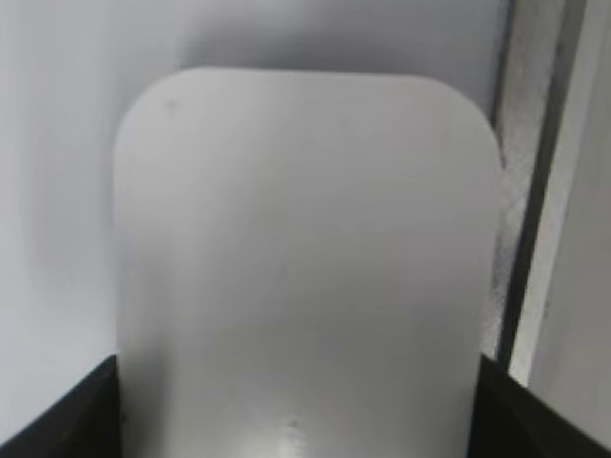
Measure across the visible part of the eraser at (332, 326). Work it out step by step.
Actual size ≈ 6.0 cm
Opposite edges: (122, 326), (480, 326)
Size in pixels = 480 - 122 = 358 px
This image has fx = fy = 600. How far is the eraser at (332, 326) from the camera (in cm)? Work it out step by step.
Depth = focal length * actual size / size in pixels = 600 * 6.0 / 358 = 10.1 cm
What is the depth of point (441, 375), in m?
0.102
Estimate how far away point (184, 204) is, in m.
0.097
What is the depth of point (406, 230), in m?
0.097
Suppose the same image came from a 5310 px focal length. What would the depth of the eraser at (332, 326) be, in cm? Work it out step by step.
Depth = focal length * actual size / size in pixels = 5310 * 6.0 / 358 = 89.0 cm
